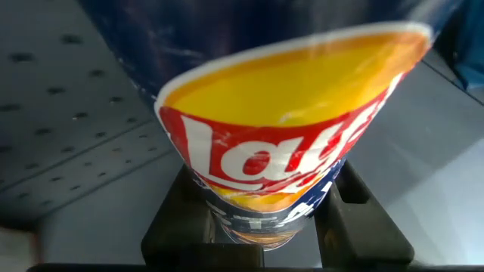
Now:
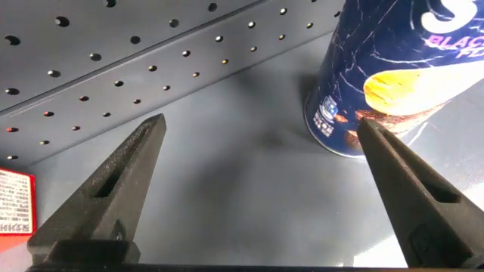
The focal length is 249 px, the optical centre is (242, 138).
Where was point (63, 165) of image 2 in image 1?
[59, 221]
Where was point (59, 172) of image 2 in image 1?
[55, 227]
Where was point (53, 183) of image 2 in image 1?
[49, 238]
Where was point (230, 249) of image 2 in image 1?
out of view
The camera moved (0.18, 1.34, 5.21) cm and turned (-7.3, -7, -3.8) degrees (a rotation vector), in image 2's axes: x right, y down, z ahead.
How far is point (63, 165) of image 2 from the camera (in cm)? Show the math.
Same point in image 1: (59, 221)
Lens distortion: small
With the camera's turn undone = (59, 221) rotated by (7.3, 7, 3.8) degrees = (103, 172)
Disparity in x = 103 − 63 = 40 px
Pixels from centre = 103 − 242 = -139 px
Depth = (focal length × move right − pixels from centre × move ahead) ÷ disparity = (249 × 0.18 − (-139) × 5.21) ÷ 40 = (44.82 − (-724.19)) ÷ 40 = 769.01 ÷ 40 = 19.2 cm
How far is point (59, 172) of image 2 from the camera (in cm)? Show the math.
Same point in image 1: (55, 227)
Lens distortion: small
With the camera's turn undone = (55, 227) rotated by (7.3, 7, 3.8) degrees = (100, 177)
Disparity in x = 100 − 59 = 41 px
Pixels from centre = 100 − 242 = -142 px
Depth = (focal length × move right − pixels from centre × move ahead) ÷ disparity = (249 × 0.18 − (-142) × 5.21) ÷ 41 = (44.82 − (-739.82)) ÷ 41 = 784.64 ÷ 41 = 19.1 cm
